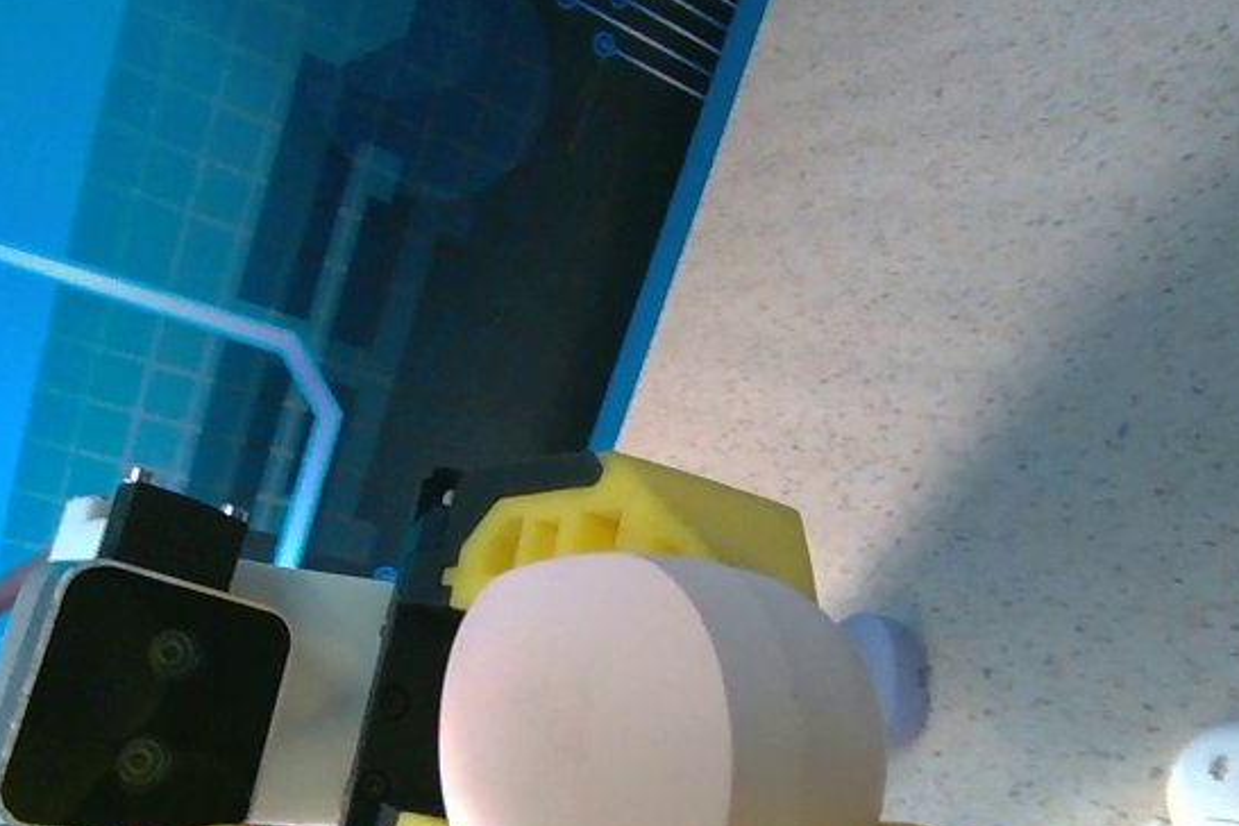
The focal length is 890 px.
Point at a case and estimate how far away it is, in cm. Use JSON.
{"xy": [654, 759], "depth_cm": 8.1}
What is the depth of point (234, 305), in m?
0.638
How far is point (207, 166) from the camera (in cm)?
60.9
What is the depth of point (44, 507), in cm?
62.9
